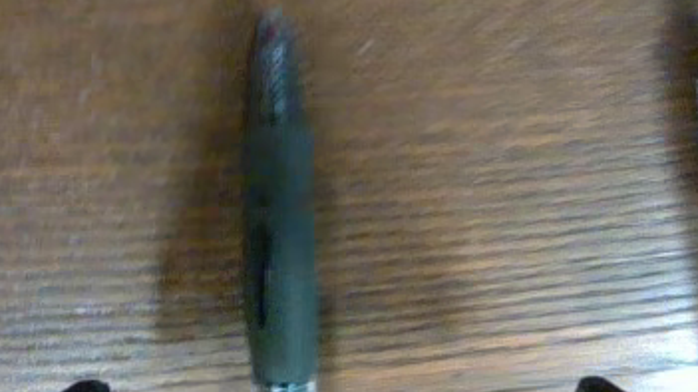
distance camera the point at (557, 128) 10.7 cm
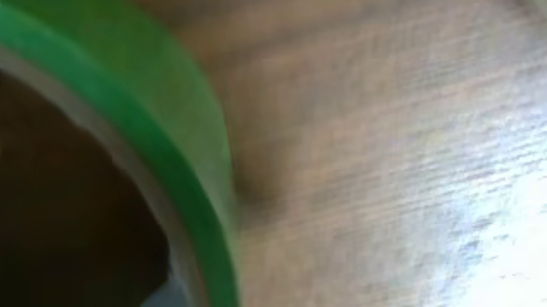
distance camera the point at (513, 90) 11.8 cm
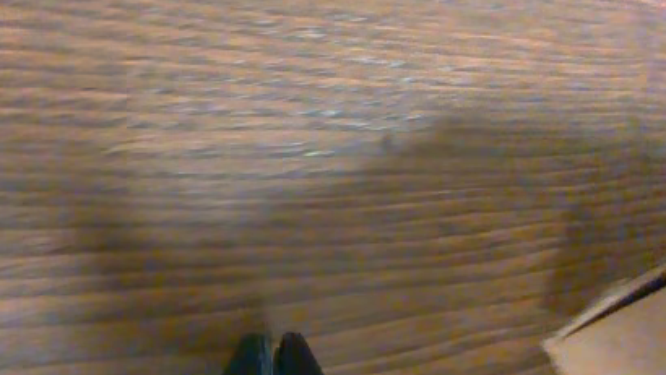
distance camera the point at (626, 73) 14.2 cm
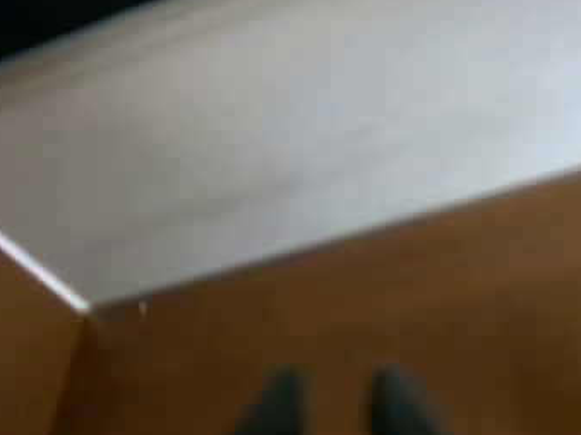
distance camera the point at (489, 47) 59.0 cm
